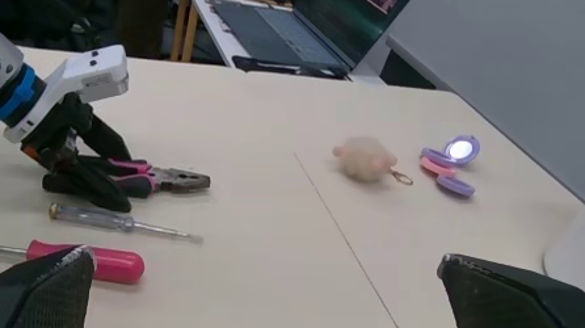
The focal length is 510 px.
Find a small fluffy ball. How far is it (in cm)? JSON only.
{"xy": [370, 156], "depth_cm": 53.9}
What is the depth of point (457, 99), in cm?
85.7
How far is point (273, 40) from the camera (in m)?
1.10
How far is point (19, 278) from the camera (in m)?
0.08
